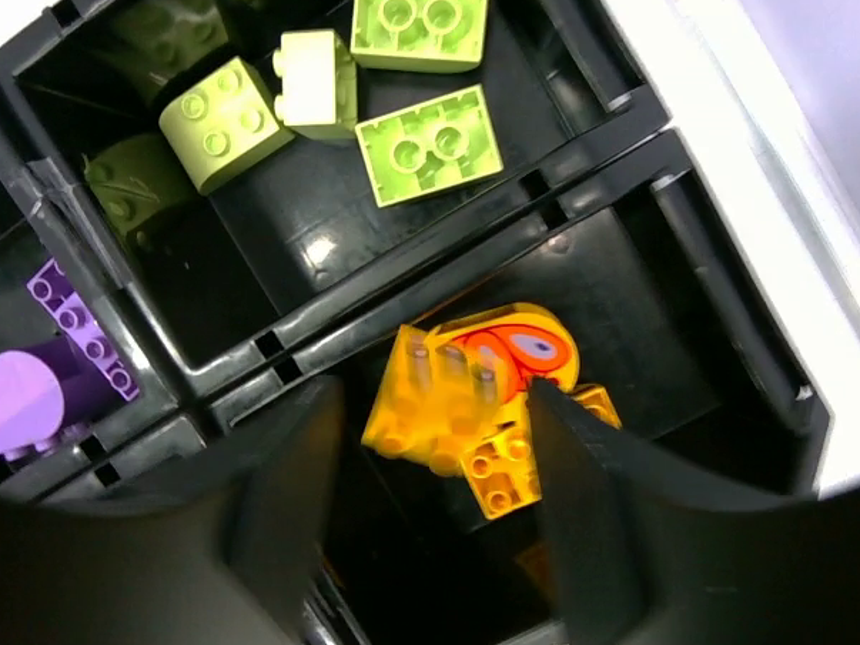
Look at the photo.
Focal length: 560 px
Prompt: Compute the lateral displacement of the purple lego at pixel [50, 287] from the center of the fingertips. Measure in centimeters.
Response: 15.3 centimetres left.

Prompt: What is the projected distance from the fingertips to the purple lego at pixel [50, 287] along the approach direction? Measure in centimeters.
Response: 7.1 centimetres.

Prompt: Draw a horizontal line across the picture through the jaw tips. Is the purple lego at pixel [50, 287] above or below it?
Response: Above.

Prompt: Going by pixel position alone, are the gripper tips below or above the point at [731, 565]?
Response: Above.

